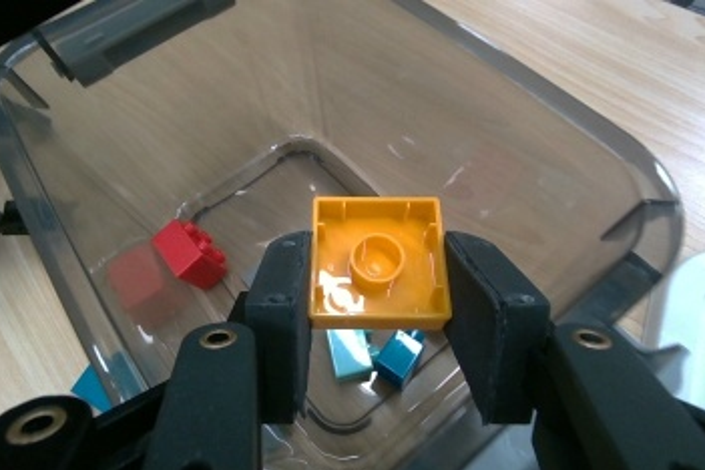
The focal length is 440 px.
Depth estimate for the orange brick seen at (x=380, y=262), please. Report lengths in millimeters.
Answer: It's roughly 97 millimeters from the lens.
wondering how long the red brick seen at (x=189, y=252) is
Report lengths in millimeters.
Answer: Around 43 millimeters, longest side.
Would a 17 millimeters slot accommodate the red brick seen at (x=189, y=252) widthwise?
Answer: no
